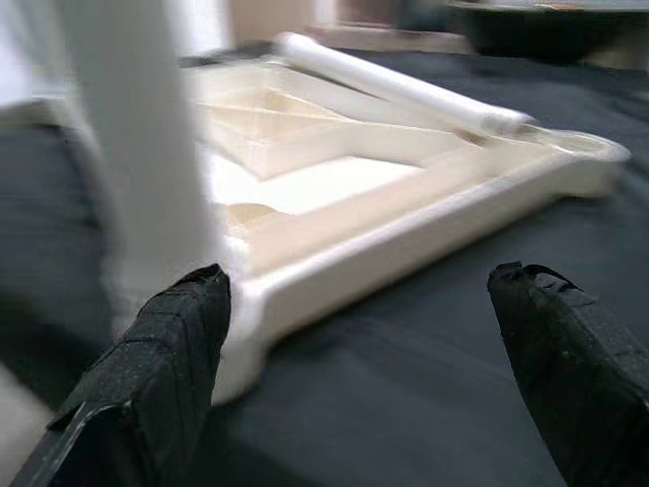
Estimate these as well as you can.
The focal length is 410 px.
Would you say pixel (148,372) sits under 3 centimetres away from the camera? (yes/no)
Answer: No.
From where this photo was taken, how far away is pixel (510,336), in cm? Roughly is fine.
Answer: 9 centimetres.
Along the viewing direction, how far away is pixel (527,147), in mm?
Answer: 307 millimetres.
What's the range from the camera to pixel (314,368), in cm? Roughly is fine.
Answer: 19 centimetres.
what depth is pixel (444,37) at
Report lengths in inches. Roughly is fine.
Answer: 36 inches.
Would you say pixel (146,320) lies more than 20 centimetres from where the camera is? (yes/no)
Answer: No.
